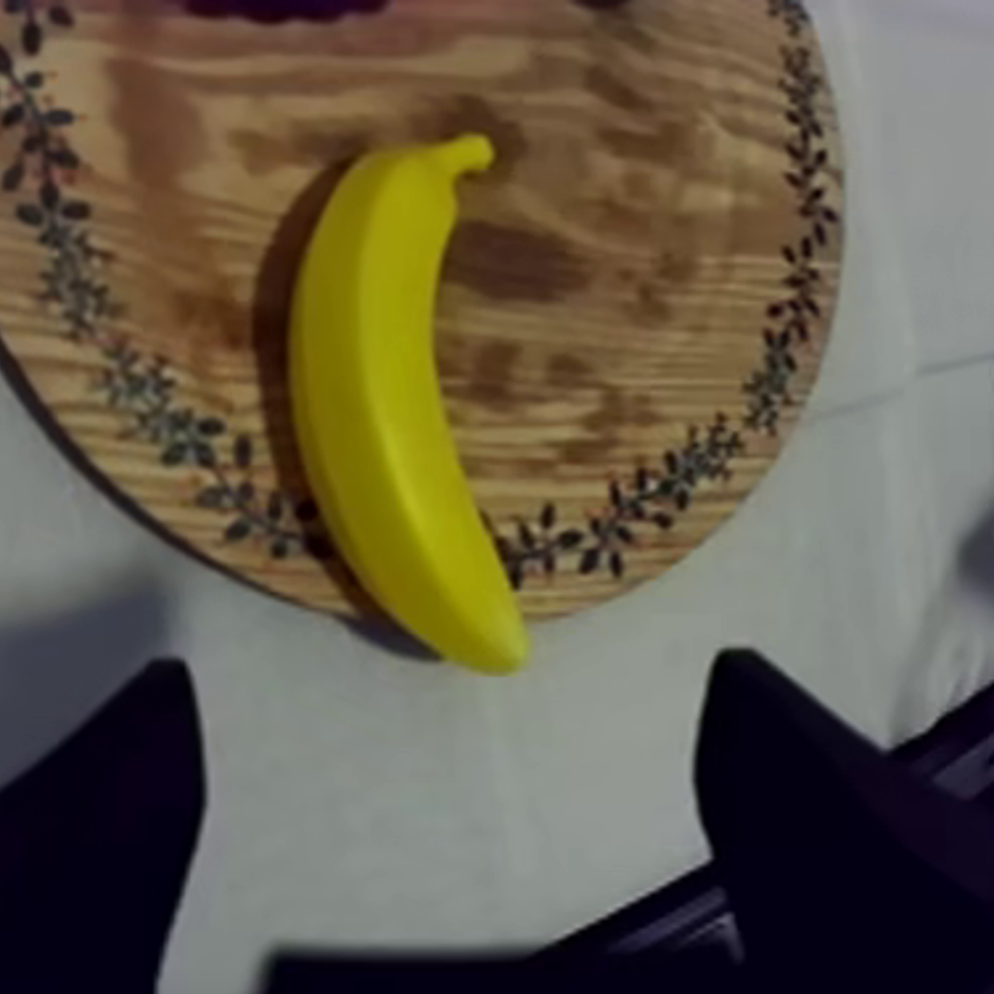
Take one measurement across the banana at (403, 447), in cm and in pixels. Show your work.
Real size ≈ 13.1 cm
Endpoints: (383, 152), (417, 638)
Size in the image = √((417 − 383)² + (638 − 152)²) = 487 px
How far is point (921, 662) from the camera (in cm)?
42.2
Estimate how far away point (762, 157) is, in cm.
36.1
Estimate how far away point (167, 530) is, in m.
0.266
